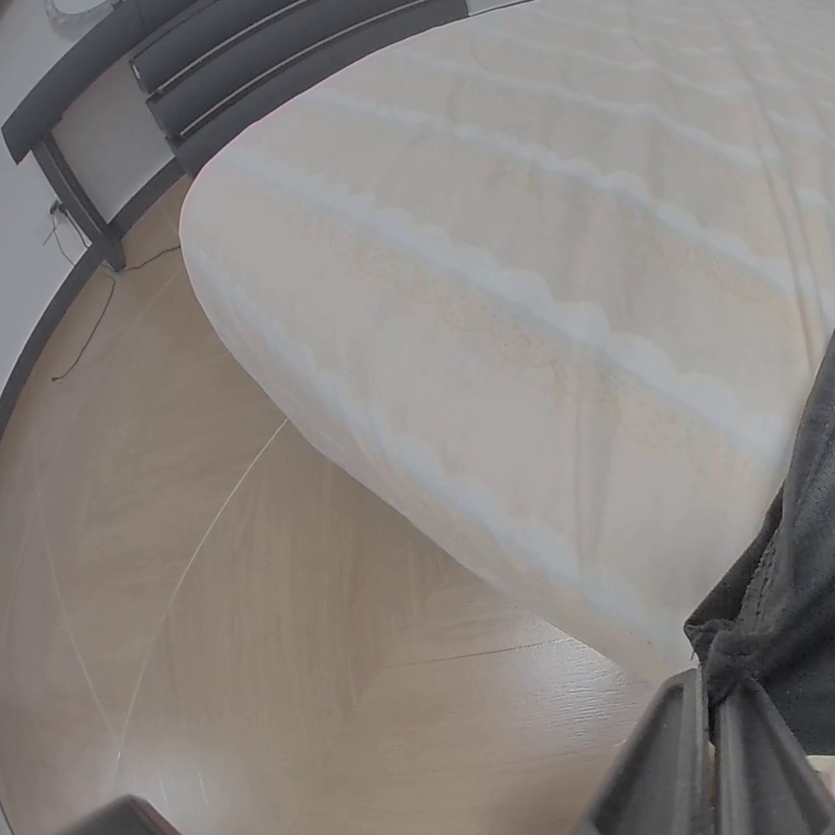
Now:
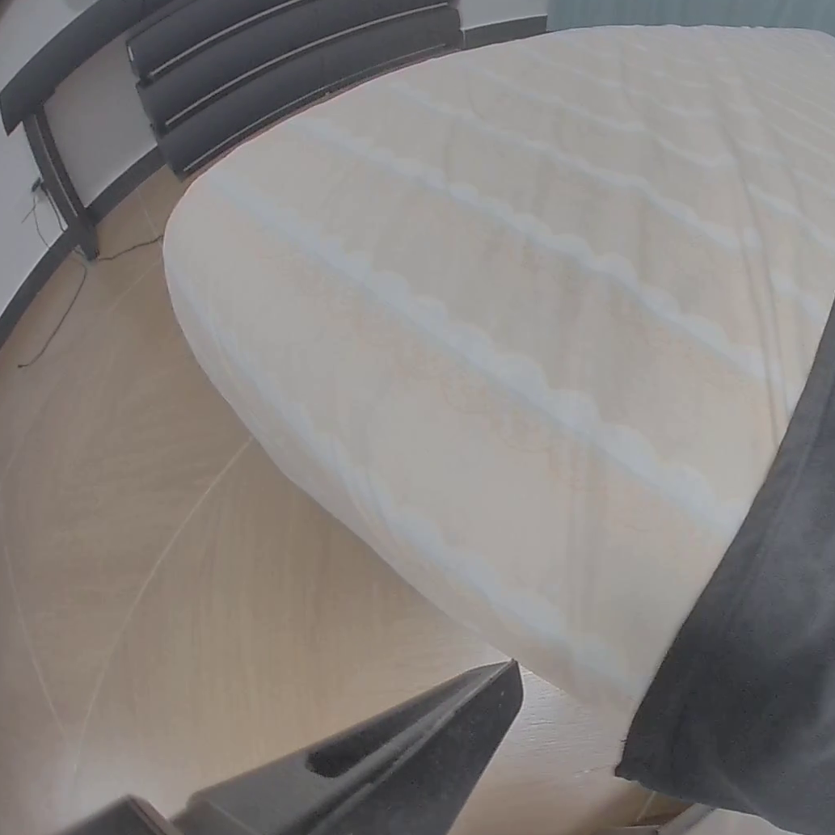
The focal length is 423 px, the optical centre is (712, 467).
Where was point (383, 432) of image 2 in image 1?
[381, 360]
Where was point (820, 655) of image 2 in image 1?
out of view
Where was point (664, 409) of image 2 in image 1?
[682, 318]
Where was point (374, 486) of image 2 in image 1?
[373, 417]
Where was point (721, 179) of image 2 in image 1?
[737, 105]
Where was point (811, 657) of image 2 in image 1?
out of view
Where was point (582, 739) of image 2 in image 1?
[620, 707]
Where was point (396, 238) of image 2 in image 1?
[399, 178]
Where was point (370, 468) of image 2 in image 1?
[368, 398]
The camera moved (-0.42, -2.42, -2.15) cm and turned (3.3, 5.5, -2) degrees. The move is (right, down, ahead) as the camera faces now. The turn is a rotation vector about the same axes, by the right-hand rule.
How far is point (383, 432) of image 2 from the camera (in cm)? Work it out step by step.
Same point in image 1: (381, 360)
Lens distortion: too large to triangulate
Estimated depth ≈ 14.6 cm
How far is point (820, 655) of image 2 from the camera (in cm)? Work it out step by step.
Same point in image 1: out of view, so can't triangulate
Estimated depth ≈ 15.6 cm
